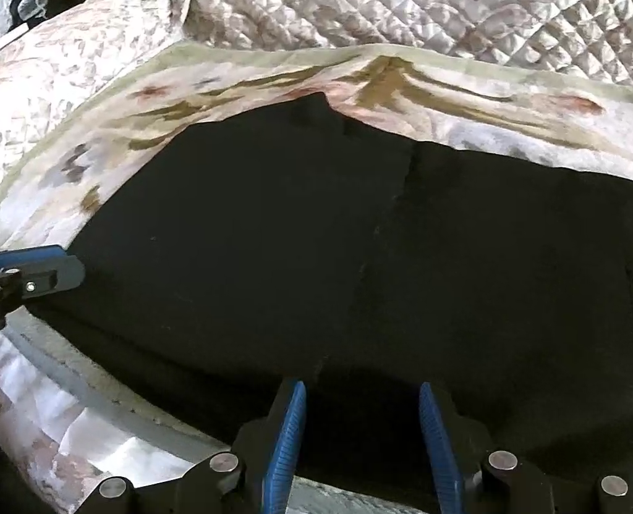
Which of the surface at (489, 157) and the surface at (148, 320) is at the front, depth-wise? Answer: surface at (148, 320)
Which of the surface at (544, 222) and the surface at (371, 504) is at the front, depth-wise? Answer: surface at (371, 504)
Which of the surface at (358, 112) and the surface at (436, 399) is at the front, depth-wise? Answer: surface at (436, 399)
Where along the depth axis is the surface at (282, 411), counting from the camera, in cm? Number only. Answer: 9.6
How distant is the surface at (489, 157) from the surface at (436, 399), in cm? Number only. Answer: 16.6
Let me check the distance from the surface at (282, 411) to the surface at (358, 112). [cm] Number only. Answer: 26.3
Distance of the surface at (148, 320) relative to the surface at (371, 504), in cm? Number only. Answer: 12.1
